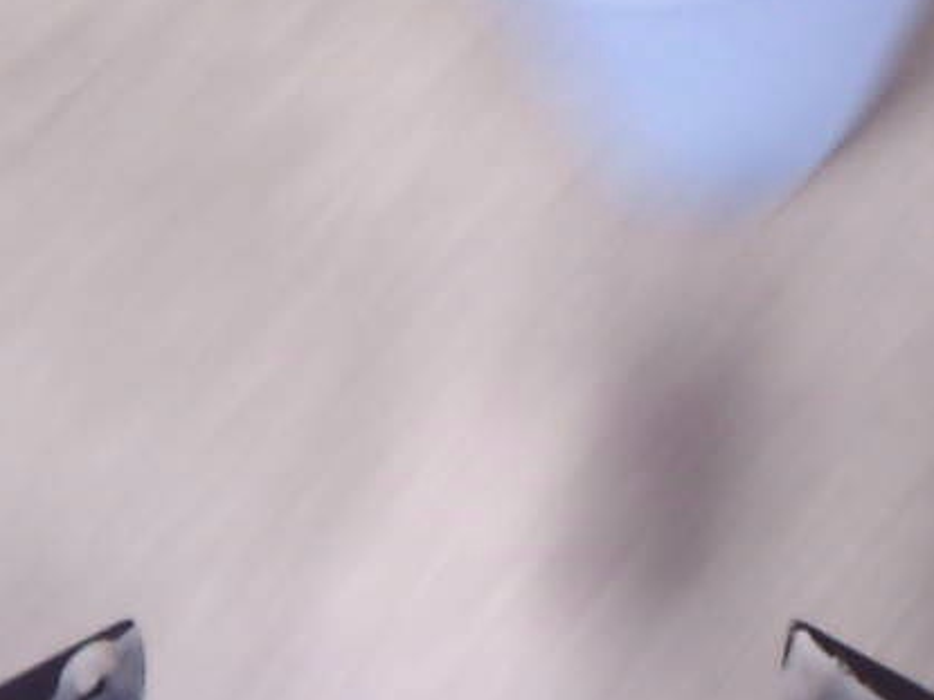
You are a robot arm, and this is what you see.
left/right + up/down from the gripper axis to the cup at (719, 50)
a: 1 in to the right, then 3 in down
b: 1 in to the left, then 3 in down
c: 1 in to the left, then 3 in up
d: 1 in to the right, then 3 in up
d
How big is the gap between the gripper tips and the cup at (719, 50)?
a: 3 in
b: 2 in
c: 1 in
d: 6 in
a
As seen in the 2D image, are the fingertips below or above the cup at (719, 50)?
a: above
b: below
b
